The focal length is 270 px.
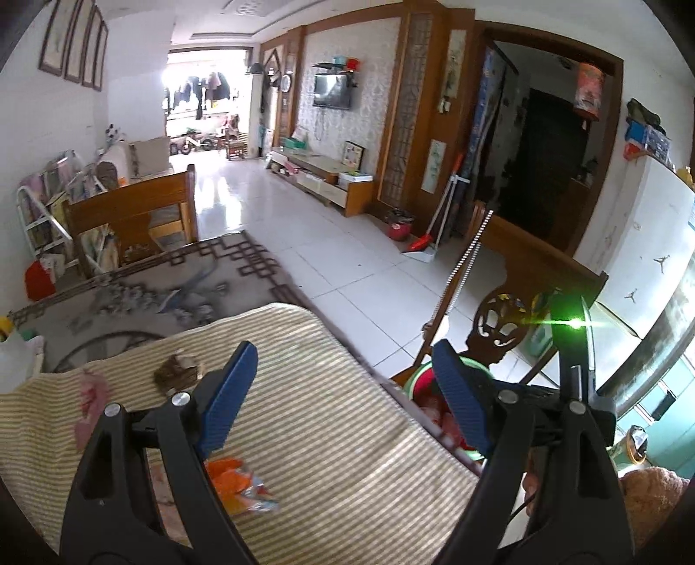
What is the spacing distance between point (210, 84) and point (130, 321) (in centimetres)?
541.1

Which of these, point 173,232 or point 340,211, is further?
point 340,211

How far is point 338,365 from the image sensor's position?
41.5 cm

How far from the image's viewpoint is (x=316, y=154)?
334.0cm

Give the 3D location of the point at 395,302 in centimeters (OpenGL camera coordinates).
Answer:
(32.1, -19.8, -172.3)

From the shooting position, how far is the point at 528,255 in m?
0.55

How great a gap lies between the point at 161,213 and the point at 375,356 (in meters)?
1.83

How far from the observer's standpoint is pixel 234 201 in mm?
2782

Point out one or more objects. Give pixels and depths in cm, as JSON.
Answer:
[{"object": "crumpled dark wad", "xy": [176, 373], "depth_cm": 32.9}, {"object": "grey patterned tablecloth", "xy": [143, 296], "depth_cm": 46.6}, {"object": "striped cloth", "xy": [339, 435], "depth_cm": 31.9}, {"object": "orange wrapper", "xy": [237, 483], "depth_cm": 20.6}, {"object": "wooden armrest", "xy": [130, 209], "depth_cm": 52.5}]

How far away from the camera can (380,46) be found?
2040 mm

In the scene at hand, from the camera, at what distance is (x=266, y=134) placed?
4269 mm

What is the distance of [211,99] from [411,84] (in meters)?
4.10

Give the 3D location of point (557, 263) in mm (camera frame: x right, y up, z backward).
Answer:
(518, 22, -503)

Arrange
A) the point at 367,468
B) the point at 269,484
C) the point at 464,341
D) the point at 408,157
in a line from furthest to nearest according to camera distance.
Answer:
the point at 408,157 → the point at 464,341 → the point at 367,468 → the point at 269,484

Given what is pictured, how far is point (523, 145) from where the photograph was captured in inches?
107.86

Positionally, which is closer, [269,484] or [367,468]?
[269,484]

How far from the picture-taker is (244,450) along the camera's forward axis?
0.28m

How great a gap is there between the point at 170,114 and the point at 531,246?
565.2cm
